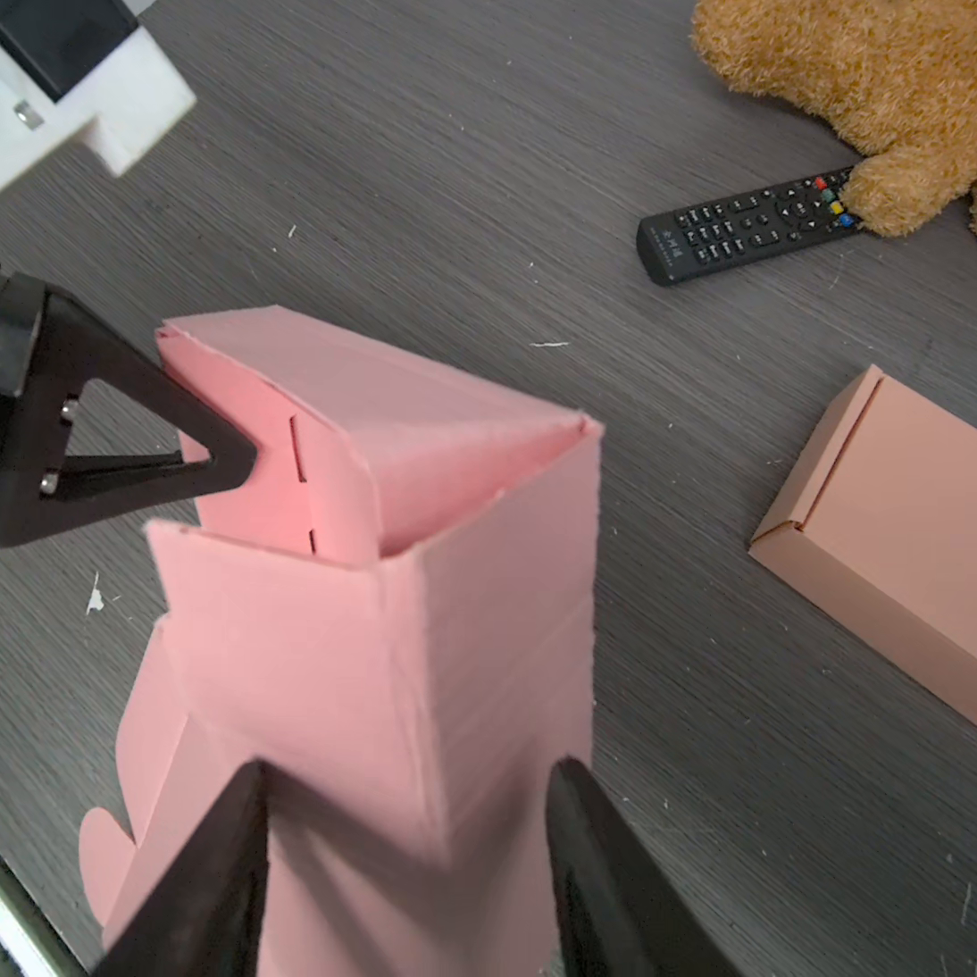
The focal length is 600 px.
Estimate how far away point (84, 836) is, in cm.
27.8
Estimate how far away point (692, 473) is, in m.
0.34
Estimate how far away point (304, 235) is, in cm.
40.6
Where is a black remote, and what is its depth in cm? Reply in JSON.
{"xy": [709, 237], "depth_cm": 36.7}
